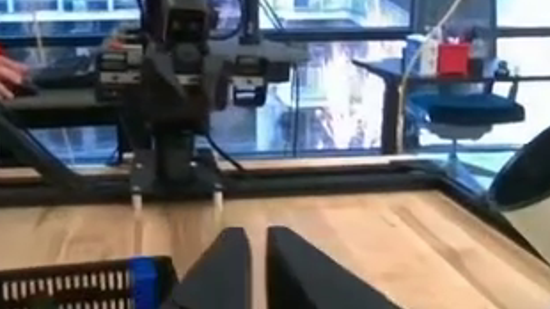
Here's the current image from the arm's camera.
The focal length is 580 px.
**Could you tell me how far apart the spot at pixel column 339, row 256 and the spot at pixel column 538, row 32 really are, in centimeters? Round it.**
About 385 cm

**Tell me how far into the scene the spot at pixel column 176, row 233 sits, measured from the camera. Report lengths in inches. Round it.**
About 25 in

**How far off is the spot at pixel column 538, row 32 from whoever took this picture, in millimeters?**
About 3961 mm

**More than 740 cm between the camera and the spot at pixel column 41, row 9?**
No

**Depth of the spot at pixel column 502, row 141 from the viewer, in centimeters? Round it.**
About 381 cm

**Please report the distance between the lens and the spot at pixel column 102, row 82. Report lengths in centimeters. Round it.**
About 58 cm

